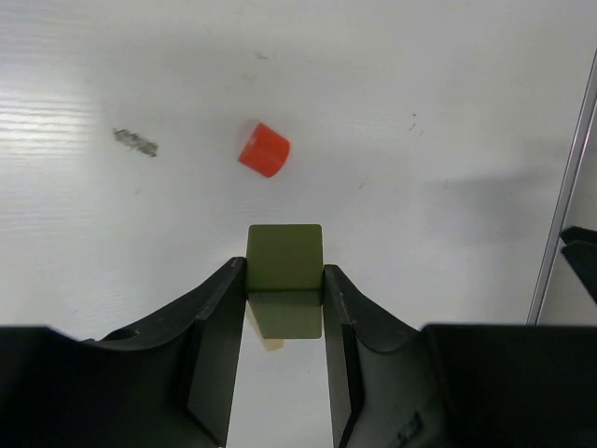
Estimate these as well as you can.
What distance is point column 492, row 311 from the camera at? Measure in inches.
It's 21.0 in away.
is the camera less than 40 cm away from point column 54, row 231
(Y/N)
Y
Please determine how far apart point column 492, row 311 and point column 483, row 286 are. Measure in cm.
Just about 5.9 cm.
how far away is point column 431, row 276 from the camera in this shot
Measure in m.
Approximately 0.448 m.
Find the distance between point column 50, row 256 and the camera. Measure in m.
0.259 m or so.
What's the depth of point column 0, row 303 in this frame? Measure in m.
About 0.254 m.
